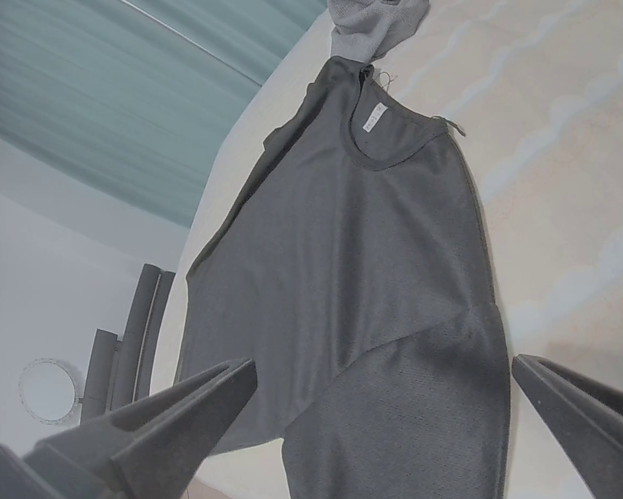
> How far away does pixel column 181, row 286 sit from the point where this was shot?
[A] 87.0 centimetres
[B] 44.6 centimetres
[A] 87.0 centimetres
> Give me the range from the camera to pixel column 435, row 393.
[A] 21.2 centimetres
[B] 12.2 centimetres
[B] 12.2 centimetres
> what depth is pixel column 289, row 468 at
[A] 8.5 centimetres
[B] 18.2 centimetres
[B] 18.2 centimetres
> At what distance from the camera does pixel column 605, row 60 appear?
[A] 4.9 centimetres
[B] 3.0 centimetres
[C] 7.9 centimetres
[C] 7.9 centimetres
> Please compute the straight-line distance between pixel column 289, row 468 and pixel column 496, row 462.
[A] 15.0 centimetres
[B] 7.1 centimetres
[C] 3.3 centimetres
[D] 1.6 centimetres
[A] 15.0 centimetres
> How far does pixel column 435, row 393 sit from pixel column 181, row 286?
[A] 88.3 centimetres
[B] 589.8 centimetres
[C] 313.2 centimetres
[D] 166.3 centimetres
[A] 88.3 centimetres
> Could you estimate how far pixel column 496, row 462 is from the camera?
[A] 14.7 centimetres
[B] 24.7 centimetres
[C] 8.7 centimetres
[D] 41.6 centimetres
[C] 8.7 centimetres
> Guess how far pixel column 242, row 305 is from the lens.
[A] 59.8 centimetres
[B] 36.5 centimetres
[B] 36.5 centimetres
